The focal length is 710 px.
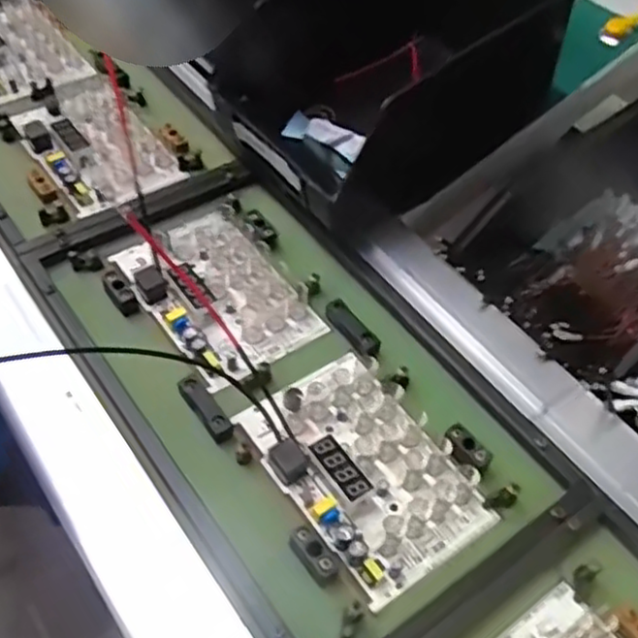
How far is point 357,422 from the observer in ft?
1.374

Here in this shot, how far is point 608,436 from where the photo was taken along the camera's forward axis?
1.387 feet

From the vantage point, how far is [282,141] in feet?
1.734

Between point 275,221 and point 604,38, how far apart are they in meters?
0.345

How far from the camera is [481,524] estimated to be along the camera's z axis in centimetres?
38.7

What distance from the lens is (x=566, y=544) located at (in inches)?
14.78

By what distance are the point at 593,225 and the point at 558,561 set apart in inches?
13.80

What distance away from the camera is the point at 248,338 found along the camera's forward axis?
1.500ft

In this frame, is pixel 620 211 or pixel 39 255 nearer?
pixel 39 255

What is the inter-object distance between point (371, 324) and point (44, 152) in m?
0.293

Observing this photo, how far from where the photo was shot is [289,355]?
1.482 ft

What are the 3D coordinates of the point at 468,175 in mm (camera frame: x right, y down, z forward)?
(116, -111, 556)

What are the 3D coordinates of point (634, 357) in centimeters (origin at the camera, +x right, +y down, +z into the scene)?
(20.4, 2.5, 46.0)

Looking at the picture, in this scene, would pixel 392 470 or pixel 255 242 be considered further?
pixel 255 242

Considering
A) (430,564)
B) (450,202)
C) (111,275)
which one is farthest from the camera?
(450,202)

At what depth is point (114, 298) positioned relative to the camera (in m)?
0.461

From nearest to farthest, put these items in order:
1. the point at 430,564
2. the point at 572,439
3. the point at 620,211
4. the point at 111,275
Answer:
1. the point at 430,564
2. the point at 572,439
3. the point at 111,275
4. the point at 620,211

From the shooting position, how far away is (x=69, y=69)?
0.624 metres

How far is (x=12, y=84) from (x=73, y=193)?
14.6 centimetres

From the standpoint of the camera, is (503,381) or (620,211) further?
(620,211)

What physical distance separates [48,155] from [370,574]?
1.287ft

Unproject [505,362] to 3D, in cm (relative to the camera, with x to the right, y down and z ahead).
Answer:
(12.0, 2.8, 45.5)

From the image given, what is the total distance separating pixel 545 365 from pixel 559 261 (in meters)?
0.181
